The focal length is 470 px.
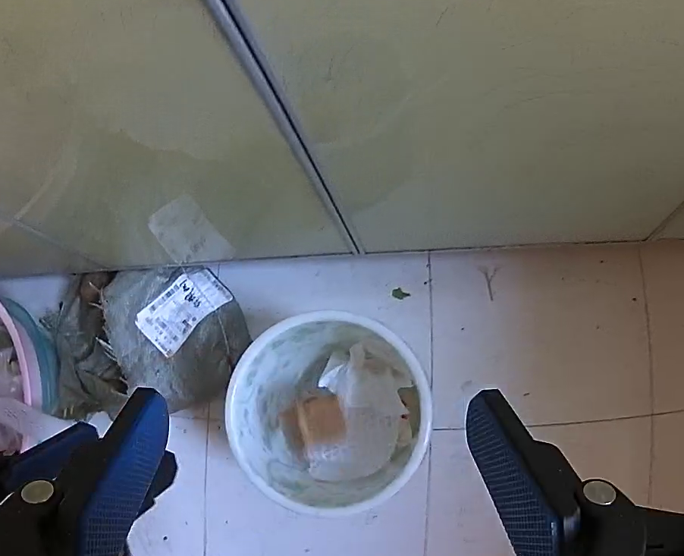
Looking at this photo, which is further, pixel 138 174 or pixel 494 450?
pixel 138 174

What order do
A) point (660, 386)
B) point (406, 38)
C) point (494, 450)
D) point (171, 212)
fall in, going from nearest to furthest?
point (494, 450) < point (406, 38) < point (171, 212) < point (660, 386)

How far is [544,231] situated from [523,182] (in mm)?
103

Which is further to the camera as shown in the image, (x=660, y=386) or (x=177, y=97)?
(x=660, y=386)

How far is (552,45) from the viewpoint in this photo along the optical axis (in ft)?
0.544

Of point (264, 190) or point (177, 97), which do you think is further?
point (264, 190)

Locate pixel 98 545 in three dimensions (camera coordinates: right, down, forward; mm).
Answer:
(-42, 47, 64)

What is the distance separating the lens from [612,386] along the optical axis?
1.484 feet

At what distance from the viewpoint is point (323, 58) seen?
0.186 meters

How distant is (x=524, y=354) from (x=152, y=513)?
505 millimetres

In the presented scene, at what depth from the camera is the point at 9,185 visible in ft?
0.940

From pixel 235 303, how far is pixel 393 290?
0.189 m

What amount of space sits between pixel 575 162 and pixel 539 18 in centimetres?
13.2

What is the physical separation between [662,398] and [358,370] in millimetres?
364

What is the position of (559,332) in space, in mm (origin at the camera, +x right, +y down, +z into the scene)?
(245, 61, 481)

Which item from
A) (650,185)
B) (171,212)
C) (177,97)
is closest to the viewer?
(177,97)

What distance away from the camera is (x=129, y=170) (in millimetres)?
279

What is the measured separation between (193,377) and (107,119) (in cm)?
36.8

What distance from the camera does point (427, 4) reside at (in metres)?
0.152

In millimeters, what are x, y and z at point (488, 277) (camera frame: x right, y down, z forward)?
(167, -1, 512)

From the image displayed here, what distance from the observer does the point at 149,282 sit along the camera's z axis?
54.0cm

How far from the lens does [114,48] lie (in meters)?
0.169

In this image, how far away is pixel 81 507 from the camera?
63 millimetres
